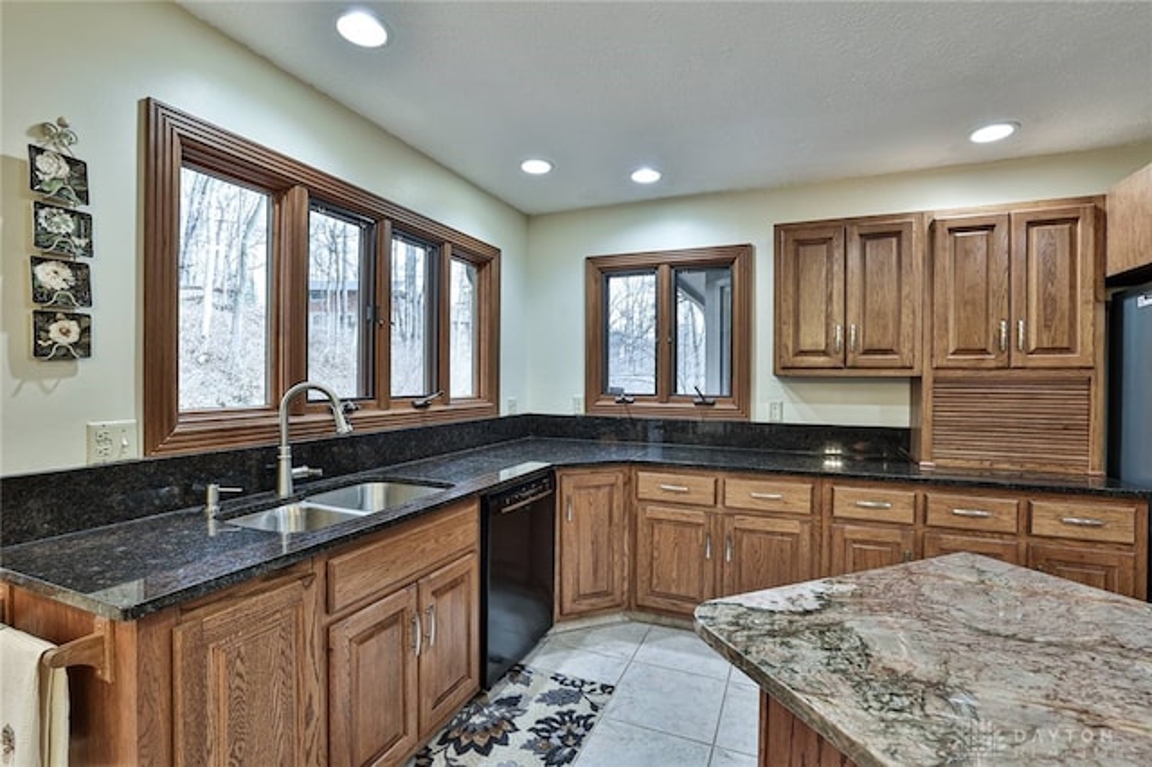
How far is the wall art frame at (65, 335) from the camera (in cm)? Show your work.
Edges: (32, 335), (92, 335)
Actual size ≈ 15.9 cm
Size in the image = 92 - 32 = 60 px
Focal length ≈ 550 px
Depth = focal length × actual size / size in the image = 550 × 15.9 / 60 = 145.8 cm
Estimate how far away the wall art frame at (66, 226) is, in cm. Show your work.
Edges: (32, 229), (93, 229)
Actual size ≈ 16.0 cm
Size in the image = 93 - 32 = 61 px
Depth = focal length × actual size / size in the image = 550 × 16.0 / 61 = 144.3 cm
